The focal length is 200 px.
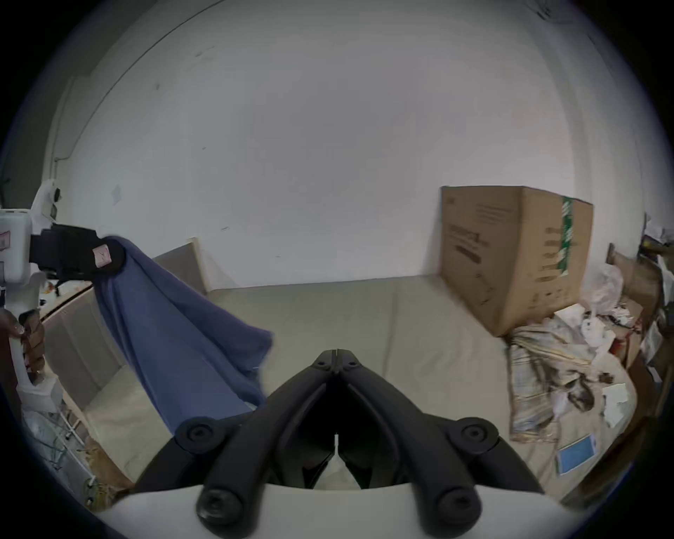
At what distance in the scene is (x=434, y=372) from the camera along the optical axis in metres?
0.459

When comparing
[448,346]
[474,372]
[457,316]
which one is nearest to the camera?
[474,372]

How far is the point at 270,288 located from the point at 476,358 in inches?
41.70

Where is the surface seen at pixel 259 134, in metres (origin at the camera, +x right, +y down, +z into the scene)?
(-0.422, -0.739, 0.877)

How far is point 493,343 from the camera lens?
49.4cm

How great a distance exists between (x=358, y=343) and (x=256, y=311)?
1.716 ft

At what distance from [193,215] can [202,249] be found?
9.06 inches

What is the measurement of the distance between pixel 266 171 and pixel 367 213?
0.592m

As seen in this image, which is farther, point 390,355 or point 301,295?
point 301,295

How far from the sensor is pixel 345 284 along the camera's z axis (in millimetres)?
1073

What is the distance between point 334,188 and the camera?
971 mm

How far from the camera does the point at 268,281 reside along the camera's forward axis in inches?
46.29

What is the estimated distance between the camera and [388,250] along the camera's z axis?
1.065 metres

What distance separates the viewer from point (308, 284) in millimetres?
1125

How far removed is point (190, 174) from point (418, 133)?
4.519ft

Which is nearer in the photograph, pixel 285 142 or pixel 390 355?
pixel 390 355

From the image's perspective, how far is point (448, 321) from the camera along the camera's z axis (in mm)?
653

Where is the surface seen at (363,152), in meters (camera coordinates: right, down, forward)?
(0.136, -0.595, 0.894)

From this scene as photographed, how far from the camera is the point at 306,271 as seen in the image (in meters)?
1.138

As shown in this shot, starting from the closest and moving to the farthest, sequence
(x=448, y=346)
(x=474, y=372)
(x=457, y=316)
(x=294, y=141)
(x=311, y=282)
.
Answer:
(x=474, y=372)
(x=448, y=346)
(x=457, y=316)
(x=294, y=141)
(x=311, y=282)

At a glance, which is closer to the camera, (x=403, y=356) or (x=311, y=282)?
(x=403, y=356)

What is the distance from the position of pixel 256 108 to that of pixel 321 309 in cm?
114.5

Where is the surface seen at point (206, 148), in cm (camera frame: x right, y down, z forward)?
(-79.4, -74.0, 89.9)
